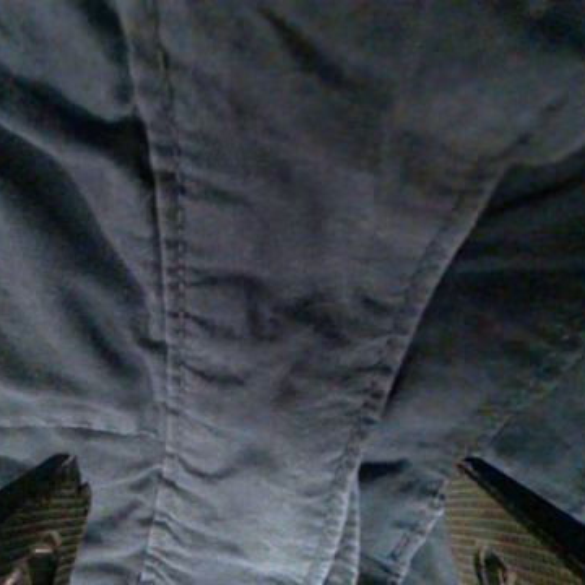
The gripper needs to line up with the grey garment at [127, 205]; what side-to-side move does that take? -> Roughly 20 mm to the left for the grey garment at [127, 205].
